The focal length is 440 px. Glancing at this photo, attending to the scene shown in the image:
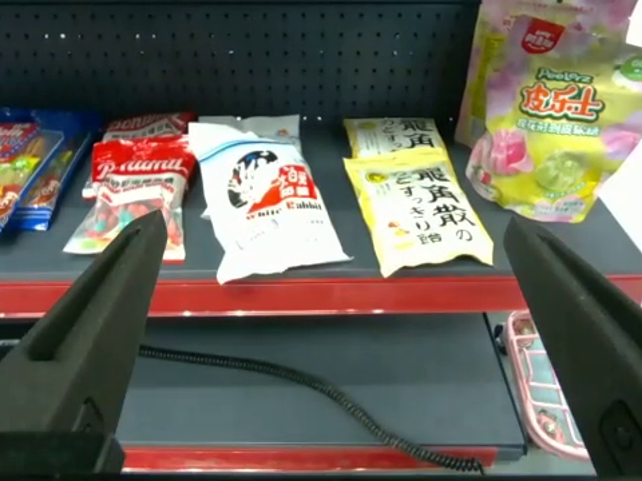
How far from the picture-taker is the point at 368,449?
0.603 meters

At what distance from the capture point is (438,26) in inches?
19.45

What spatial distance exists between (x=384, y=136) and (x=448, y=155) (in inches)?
3.17

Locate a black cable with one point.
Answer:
(296,376)

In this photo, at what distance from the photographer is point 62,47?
1.638ft

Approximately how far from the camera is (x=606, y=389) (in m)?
0.088

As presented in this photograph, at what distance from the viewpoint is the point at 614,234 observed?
17.67 inches

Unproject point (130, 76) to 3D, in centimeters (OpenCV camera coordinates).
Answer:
(-22.7, -19.5, 52.4)

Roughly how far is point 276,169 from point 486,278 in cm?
21.6

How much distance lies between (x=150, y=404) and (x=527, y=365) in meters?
0.563

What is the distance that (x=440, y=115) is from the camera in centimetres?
56.5

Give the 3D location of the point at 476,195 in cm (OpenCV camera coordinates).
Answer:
(16.7, -4.7, 48.2)

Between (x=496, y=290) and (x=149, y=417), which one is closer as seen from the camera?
(x=496, y=290)

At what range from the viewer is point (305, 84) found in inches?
21.08

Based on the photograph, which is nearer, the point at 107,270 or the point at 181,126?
the point at 107,270

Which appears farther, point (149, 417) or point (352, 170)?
point (149, 417)

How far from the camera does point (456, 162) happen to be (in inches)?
20.53

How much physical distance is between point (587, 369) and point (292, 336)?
635 millimetres
